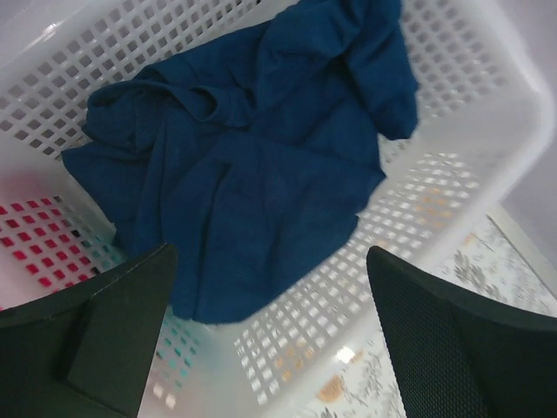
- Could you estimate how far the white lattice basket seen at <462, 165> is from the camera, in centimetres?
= 26.9
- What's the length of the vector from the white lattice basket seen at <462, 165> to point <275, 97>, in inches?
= 6.3
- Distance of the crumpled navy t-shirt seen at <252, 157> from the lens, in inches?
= 10.9
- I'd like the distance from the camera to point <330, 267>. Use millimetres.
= 273
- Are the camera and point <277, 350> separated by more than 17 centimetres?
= Yes.
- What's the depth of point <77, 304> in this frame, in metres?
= 0.081
